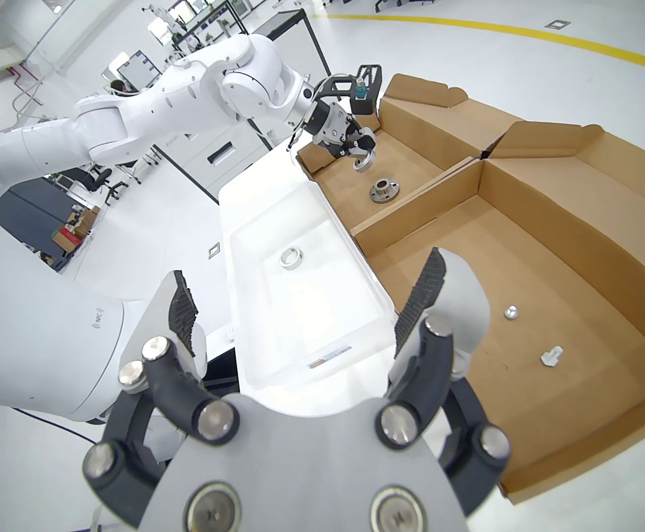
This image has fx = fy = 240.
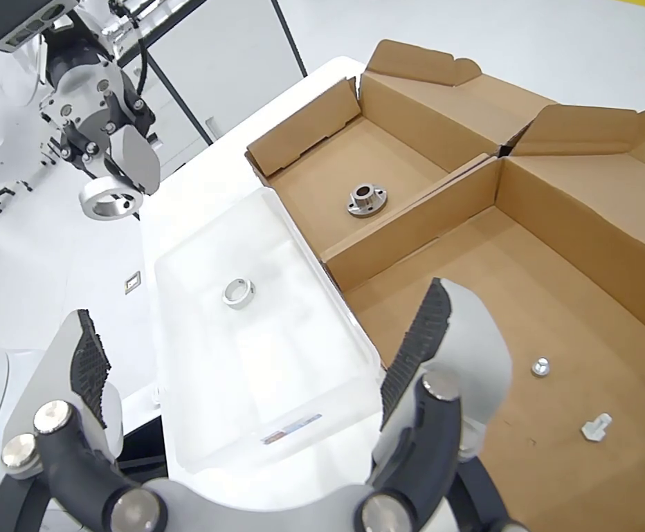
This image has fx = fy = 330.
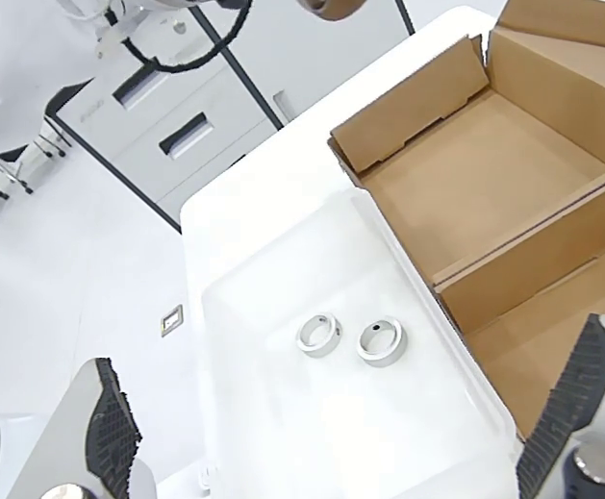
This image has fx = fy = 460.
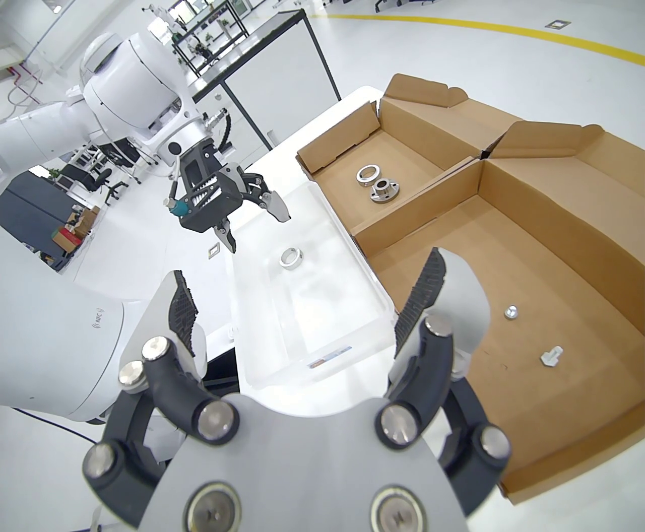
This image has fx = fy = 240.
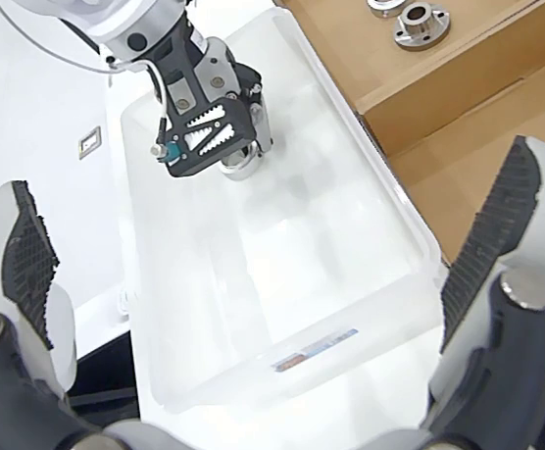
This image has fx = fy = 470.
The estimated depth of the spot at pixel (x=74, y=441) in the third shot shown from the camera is 3.6 in.
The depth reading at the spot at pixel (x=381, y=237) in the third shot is 19.3 in.
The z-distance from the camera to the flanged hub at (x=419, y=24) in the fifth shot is 16.6 in.
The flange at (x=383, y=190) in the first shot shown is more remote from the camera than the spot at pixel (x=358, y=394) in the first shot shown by 5.4 in.
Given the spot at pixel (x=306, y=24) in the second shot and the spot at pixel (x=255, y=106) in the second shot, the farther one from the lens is the spot at pixel (x=306, y=24) in the second shot.
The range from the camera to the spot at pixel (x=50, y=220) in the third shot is 150.7 in.
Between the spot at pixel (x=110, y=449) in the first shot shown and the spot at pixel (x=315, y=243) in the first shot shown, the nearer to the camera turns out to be the spot at pixel (x=110, y=449) in the first shot shown.
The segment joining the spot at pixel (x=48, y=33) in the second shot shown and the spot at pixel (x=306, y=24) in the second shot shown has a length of 123.3 in.
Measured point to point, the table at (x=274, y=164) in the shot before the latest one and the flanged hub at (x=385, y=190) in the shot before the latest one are 16.6 in apart.
